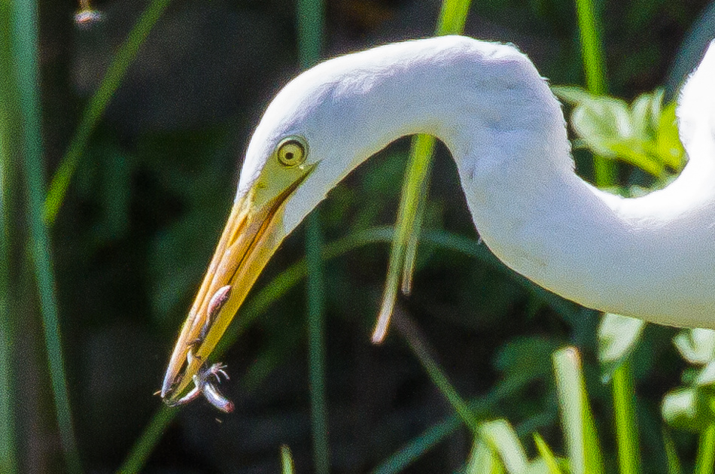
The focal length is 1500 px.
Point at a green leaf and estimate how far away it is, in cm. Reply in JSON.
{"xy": [616, 341], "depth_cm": 79.4}
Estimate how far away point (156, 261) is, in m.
1.154
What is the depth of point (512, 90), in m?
0.648
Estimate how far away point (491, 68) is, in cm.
64.6
